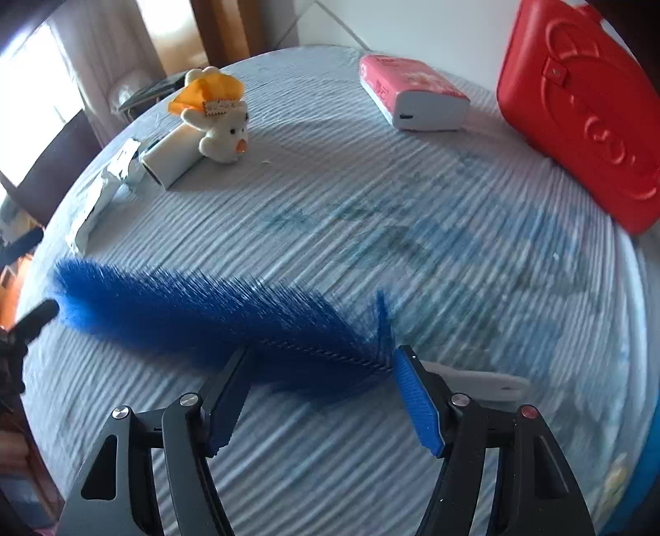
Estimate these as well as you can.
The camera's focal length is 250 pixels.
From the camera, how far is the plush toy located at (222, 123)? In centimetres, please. Maybe 18.1 cm.
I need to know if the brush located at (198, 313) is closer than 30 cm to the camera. yes
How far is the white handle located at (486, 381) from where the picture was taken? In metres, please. Depth: 0.127 m.
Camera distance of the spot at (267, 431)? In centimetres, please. Maybe 12.9 cm.
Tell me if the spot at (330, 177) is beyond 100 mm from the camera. yes
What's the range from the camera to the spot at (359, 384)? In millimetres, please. Around 136 mm.
